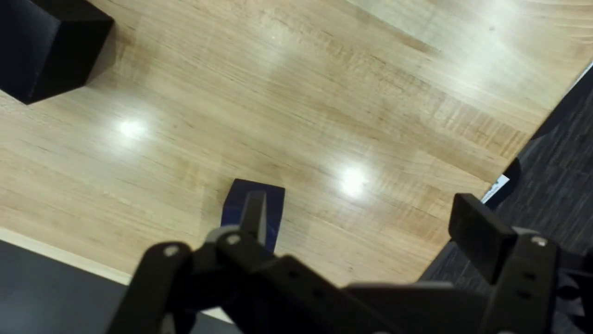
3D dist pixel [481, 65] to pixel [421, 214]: 0.15 m
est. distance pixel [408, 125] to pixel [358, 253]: 0.14 m
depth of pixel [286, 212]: 0.34 m
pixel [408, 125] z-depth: 0.30 m
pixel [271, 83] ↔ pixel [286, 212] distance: 0.13 m
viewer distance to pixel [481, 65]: 0.28 m
